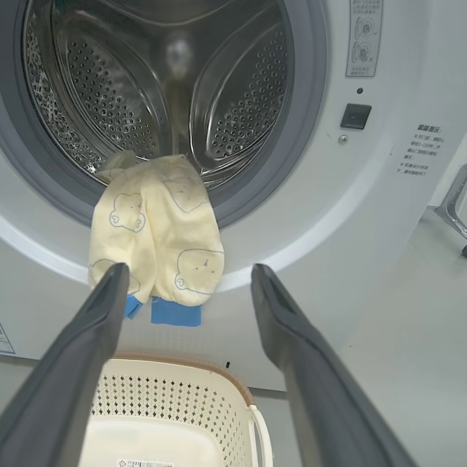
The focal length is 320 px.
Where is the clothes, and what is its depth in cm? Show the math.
Location: (157, 241)
Edges: (92, 225), (218, 232)
Size in pixels = √((218 − 92)² + (232 − 225)²) = 126 px
True size ≈ 14.3 cm
Distance = focal length × true size / size in pixels = 320 × 14.3 / 126 = 36.3 cm
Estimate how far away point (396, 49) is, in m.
0.252
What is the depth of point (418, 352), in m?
0.634
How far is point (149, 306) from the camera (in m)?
0.425
